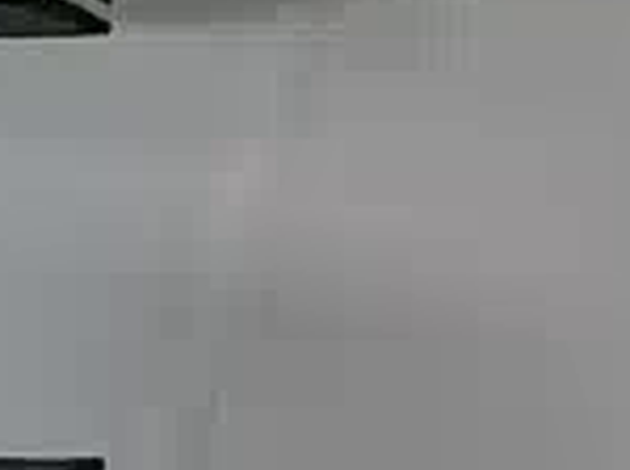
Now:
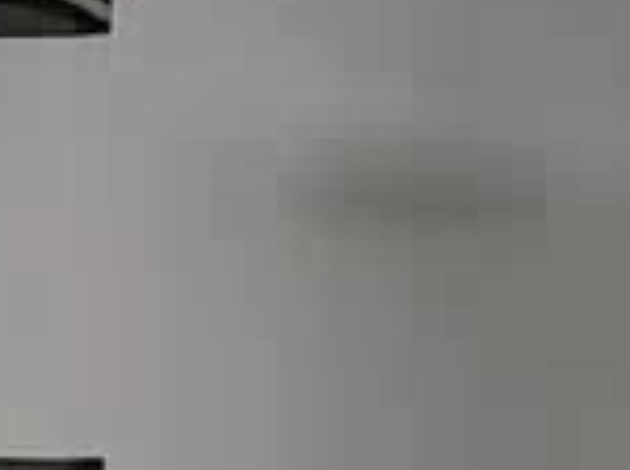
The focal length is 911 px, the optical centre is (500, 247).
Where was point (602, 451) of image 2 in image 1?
[155, 410]
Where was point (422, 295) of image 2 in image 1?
[3, 298]
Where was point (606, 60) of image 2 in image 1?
[156, 119]
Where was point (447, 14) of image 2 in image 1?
[24, 77]
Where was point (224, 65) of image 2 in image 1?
out of view
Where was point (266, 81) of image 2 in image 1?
out of view
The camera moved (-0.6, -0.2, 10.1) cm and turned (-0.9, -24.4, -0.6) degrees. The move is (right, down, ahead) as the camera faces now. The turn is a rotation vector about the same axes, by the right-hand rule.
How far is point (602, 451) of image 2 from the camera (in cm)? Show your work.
Same point in image 1: (155, 410)
Lens distortion: small
Corrected for the turn = (155, 410) rotated by (0.9, 24.4, 0.6) degrees = (557, 384)
Shift in y = 384 - 451 = -67 px
Pixels from centre = 384 - 247 = 137 px
Depth = (focal length * move down - pixels from centre * move ahead) / shift = (911 * (-0.2) - 137 * 10.1) / (-67) = (-182.2 - 1383.7) / (-67) = -1565.9 / (-67) = 23.4 cm
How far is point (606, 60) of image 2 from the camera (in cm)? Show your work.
Same point in image 1: (156, 119)
Lens distortion: small
Corrected for the turn = (156, 119) rotated by (0.9, 24.4, 0.6) degrees = (560, 111)
Shift in y = 111 - 60 = 51 px
Pixels from centre = 111 - 247 = -136 px
Depth = (focal length * move down - pixels from centre * move ahead) / shift = (911 * (-0.2) - (-136) * 10.1) / 51 = (-182.2 - (-1373.6)) / 51 = 1191.4 / 51 = 23.4 cm
